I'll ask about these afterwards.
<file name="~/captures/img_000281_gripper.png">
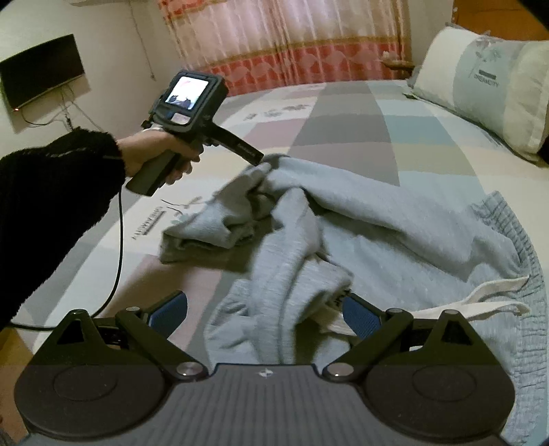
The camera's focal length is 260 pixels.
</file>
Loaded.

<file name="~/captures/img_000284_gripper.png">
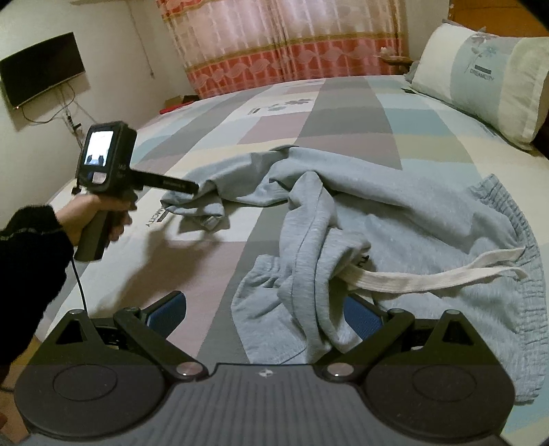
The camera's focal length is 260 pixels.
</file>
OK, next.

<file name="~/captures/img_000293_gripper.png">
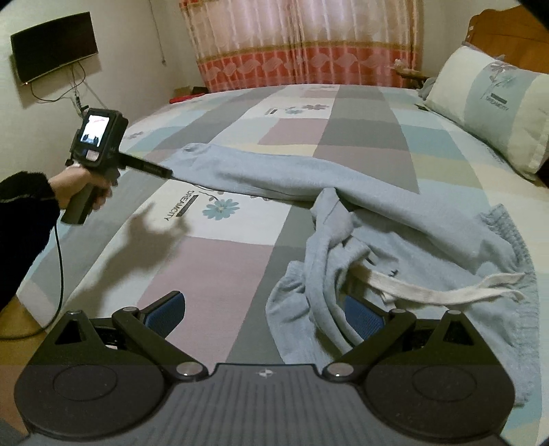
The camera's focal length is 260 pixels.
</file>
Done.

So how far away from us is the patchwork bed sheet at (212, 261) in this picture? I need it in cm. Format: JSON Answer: {"result_cm": 38.8}
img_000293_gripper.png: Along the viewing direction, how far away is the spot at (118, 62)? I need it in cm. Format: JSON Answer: {"result_cm": 157.6}
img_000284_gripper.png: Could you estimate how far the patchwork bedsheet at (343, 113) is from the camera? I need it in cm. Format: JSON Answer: {"result_cm": 68.2}
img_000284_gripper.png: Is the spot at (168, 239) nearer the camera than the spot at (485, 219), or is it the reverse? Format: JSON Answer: {"result": "spot at (485, 219)"}
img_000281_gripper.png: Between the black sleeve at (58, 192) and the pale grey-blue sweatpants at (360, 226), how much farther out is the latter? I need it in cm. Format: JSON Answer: {"result_cm": 11.2}
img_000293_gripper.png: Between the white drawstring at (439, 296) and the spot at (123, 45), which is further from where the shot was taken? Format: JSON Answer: {"result": "spot at (123, 45)"}
